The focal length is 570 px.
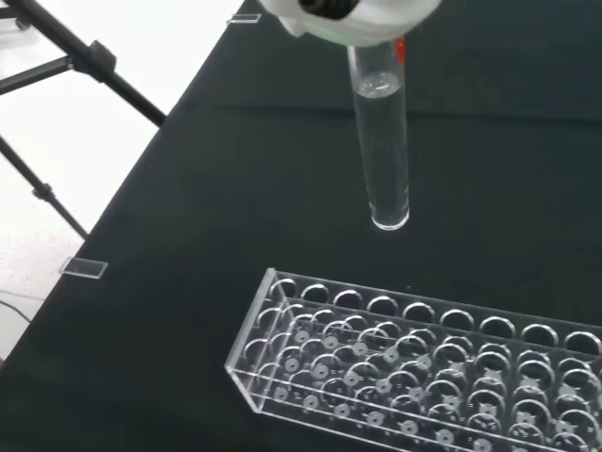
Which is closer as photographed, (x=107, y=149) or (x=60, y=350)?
(x=60, y=350)

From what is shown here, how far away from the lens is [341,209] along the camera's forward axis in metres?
0.539

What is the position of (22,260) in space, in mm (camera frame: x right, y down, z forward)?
(-846, 101, 1742)

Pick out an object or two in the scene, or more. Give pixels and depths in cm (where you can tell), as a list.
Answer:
- rack (415,367): 41.5 cm
- test tube (381,152)

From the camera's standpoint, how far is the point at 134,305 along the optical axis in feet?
1.687

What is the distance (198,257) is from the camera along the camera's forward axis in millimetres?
536

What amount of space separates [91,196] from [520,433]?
167.6 centimetres

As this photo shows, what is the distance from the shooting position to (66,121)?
2.106 meters

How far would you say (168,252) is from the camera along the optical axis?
0.547 metres

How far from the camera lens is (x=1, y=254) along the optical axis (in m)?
1.778

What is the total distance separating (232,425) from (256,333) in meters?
0.079

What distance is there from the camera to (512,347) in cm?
41.6

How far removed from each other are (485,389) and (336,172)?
256mm

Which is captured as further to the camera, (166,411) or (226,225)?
(226,225)

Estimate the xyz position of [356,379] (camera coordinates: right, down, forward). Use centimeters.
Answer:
(3.8, 11.2, 42.0)

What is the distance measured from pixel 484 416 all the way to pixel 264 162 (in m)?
0.333

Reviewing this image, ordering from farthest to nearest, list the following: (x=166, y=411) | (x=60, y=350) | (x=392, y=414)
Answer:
(x=60, y=350)
(x=166, y=411)
(x=392, y=414)

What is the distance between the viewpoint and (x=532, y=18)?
0.668 m
